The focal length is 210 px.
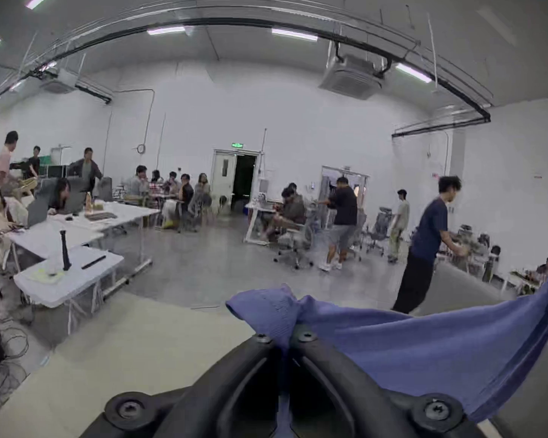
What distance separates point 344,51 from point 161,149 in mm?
6295

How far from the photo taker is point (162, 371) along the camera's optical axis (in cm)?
66.1

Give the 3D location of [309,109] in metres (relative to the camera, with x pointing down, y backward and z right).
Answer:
(-3.583, -6.395, 1.133)

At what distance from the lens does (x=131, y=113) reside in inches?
237.66

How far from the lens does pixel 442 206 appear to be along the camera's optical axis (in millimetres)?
1558

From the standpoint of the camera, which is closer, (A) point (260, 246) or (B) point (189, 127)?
(A) point (260, 246)

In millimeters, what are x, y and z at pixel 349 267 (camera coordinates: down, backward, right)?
(905, -3816, 1416)

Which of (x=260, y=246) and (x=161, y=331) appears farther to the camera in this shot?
(x=260, y=246)

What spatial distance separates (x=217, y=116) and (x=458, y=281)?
7142 millimetres

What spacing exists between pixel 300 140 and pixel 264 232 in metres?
3.570

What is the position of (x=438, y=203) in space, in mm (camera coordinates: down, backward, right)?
(-163, -1595, 1503)

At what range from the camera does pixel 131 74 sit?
18.872ft

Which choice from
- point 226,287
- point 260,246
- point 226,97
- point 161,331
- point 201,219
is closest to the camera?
point 161,331

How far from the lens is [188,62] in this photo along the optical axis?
5870 mm

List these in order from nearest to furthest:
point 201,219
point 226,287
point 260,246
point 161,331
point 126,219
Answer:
point 161,331
point 126,219
point 226,287
point 260,246
point 201,219

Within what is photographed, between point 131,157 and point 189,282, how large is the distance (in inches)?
247.77

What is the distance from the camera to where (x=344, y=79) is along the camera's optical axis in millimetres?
3126

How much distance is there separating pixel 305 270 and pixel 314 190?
3.976 m

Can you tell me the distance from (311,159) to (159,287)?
5.857 metres

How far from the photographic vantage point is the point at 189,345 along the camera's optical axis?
2.813ft

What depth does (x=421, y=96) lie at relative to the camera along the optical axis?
18.060 feet

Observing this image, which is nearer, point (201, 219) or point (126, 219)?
point (126, 219)

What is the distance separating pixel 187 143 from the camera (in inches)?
251.57
